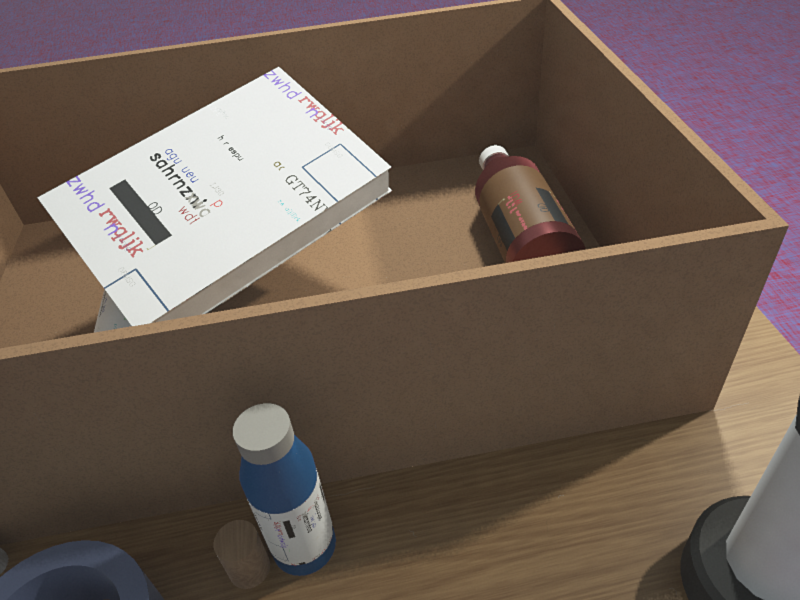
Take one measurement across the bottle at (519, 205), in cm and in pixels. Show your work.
Actual size: about 6.4 cm
Edges: (486, 221), (551, 191)
Size in the image = sqrt((551 - 486)^2 + (221 - 191)^2) = 72 px
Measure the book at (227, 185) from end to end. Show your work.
Actual size: about 23.3 cm
Edges: (94, 274), (333, 116)
Size in the image = sqrt((333 - 94)^2 + (274 - 116)^2) = 287 px
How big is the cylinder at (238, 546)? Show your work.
Actual size: about 4.5 cm
Edges: (227, 523), (257, 585)
Size in the image = sqrt((257 - 227)^2 + (585 - 523)^2) = 69 px
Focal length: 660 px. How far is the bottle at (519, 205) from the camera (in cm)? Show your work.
Distance = focal length * actual size / size in the image = 660 * 6.4 / 72 = 58.7 cm
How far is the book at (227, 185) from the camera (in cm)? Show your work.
Distance = focal length * actual size / size in the image = 660 * 23.3 / 287 = 53.6 cm
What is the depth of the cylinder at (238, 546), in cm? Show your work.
Distance = focal length * actual size / size in the image = 660 * 4.5 / 69 = 43.0 cm
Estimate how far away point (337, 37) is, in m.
0.650
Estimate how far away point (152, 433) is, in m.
0.402
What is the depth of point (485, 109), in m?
0.730
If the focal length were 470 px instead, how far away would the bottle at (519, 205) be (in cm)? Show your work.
Distance = focal length * actual size / size in the image = 470 * 6.4 / 72 = 41.8 cm
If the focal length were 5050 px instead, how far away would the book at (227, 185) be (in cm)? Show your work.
Distance = focal length * actual size / size in the image = 5050 * 23.3 / 287 = 410.0 cm
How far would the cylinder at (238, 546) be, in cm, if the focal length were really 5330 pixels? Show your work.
Distance = focal length * actual size / size in the image = 5330 * 4.5 / 69 = 347.6 cm
